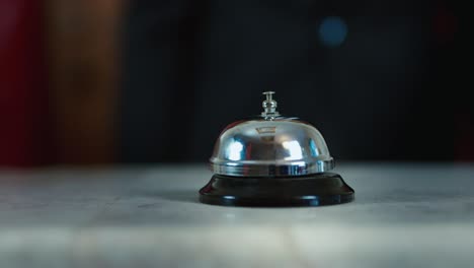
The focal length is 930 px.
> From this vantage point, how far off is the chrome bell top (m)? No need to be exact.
0.51 metres
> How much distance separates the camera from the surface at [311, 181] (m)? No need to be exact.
0.51 metres
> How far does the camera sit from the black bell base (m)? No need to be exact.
0.51 metres
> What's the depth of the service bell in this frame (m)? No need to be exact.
0.51 metres
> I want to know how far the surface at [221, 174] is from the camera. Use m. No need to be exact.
0.53 metres
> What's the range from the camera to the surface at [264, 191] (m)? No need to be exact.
0.51 metres
